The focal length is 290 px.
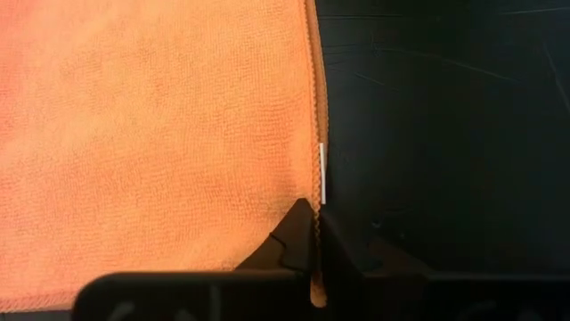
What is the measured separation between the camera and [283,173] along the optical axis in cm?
12.0

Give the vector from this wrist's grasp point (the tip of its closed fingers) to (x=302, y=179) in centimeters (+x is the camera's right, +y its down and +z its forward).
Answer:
(-0.4, -1.3, 0.8)

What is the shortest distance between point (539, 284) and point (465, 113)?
96mm

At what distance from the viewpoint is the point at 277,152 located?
122 millimetres

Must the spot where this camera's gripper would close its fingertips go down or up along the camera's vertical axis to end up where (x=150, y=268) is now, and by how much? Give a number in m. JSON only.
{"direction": "down", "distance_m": 0.025}

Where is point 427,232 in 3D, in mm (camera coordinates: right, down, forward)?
(52, 26, 107)

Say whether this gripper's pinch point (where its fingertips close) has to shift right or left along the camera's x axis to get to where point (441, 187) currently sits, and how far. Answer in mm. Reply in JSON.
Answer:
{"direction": "right", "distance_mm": 49}

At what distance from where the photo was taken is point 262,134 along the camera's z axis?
0.125 meters

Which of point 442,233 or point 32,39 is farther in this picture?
point 32,39

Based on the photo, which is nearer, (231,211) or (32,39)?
(231,211)

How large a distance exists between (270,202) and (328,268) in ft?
0.128

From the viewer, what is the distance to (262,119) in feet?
0.412

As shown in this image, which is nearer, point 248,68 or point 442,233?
point 442,233

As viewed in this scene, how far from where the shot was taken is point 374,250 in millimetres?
67

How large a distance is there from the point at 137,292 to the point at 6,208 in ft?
0.500

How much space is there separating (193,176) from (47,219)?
0.241 feet

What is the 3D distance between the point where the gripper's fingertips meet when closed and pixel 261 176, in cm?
2.7

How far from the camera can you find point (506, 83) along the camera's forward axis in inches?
4.55

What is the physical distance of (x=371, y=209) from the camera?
4.43 inches

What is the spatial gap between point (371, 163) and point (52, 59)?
171 mm

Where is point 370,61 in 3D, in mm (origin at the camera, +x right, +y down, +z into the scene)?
(37, -46, 128)

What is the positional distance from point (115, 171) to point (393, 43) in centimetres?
13.9

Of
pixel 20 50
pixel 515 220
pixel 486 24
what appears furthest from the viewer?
pixel 20 50

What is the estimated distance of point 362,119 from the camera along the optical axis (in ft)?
0.401

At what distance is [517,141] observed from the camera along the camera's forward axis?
109 millimetres

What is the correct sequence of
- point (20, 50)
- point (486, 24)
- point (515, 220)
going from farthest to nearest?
1. point (20, 50)
2. point (486, 24)
3. point (515, 220)

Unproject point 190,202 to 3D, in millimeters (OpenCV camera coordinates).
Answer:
(-42, 17, 123)
